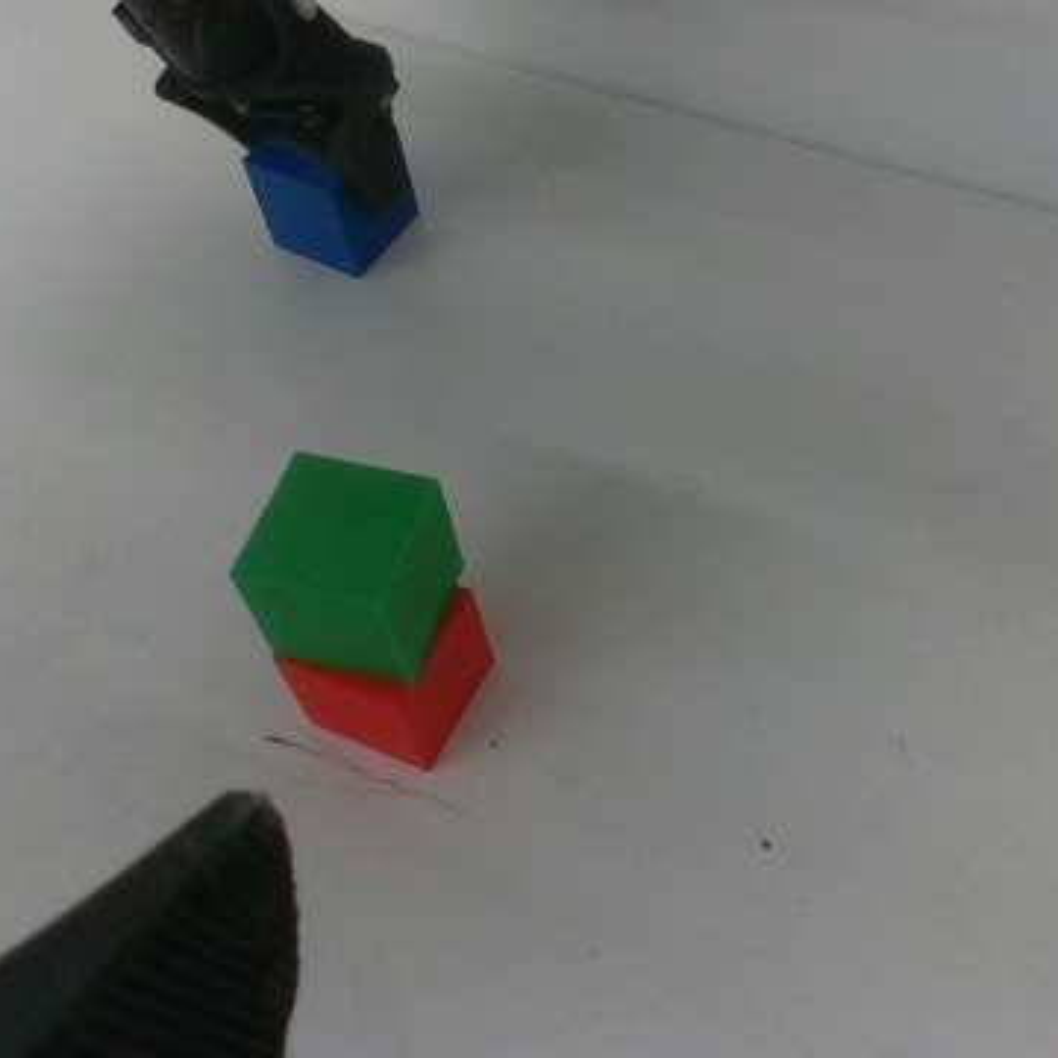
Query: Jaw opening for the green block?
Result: ~0.067m
